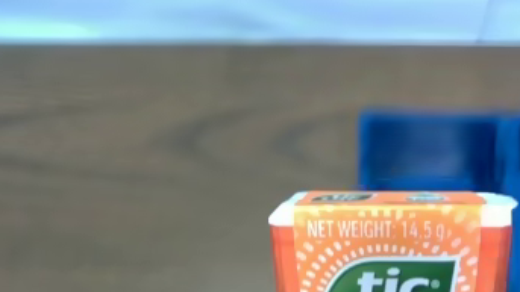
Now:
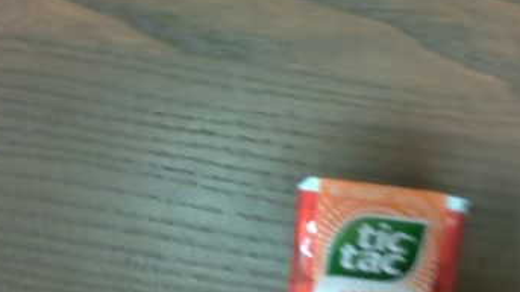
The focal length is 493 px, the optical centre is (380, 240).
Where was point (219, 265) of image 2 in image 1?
out of view
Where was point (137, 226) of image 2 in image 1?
out of view
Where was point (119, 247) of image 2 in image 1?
out of view
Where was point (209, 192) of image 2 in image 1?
out of view
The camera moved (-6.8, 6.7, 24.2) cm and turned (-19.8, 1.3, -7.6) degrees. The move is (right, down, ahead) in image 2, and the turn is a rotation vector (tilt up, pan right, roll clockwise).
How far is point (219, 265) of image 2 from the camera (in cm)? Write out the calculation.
Match in image 1: out of view, so can't triangulate
Depth ≈ 12.2 cm
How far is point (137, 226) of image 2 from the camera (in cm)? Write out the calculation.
Match in image 1: out of view, so can't triangulate
Depth ≈ 12.1 cm
